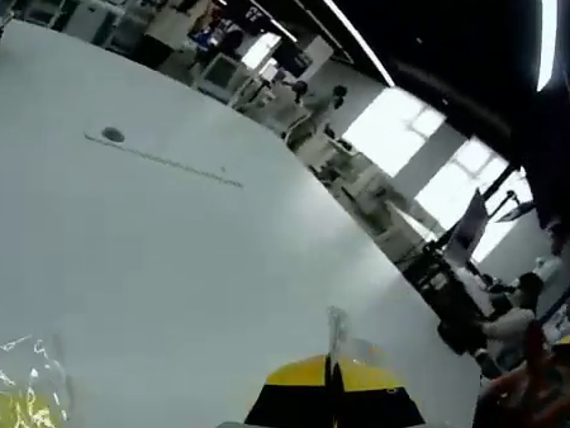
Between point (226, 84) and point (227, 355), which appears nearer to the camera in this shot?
point (227, 355)

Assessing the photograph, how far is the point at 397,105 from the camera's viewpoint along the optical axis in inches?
195.18

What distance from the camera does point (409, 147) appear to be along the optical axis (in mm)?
4639

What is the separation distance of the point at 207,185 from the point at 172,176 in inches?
2.38

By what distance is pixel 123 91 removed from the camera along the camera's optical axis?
45.3 cm

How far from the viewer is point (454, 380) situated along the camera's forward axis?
1.152 ft

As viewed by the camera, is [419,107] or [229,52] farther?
[419,107]

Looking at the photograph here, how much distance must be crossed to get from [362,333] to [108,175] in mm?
383

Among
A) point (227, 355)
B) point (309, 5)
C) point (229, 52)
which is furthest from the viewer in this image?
point (309, 5)

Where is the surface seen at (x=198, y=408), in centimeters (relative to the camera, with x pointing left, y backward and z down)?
(6.5, -13.9, 12.6)

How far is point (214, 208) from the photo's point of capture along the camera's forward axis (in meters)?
0.36

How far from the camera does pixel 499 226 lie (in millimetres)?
3345

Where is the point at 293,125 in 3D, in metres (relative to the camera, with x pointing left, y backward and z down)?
(-0.073, -3.150, -1.068)

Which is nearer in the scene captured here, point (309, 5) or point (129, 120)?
point (129, 120)

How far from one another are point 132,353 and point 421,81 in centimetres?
509.1

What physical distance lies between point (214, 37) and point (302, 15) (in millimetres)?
3811

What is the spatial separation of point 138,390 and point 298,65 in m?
3.81

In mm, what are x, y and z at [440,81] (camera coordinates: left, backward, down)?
(-2402, -3467, -2247)

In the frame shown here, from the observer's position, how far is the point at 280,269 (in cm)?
34.4

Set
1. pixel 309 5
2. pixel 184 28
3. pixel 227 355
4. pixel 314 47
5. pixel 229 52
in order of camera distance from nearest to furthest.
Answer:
pixel 227 355
pixel 184 28
pixel 229 52
pixel 309 5
pixel 314 47

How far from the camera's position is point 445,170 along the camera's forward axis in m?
4.16

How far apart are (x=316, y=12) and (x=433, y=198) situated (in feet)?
14.80

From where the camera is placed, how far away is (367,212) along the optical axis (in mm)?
4776
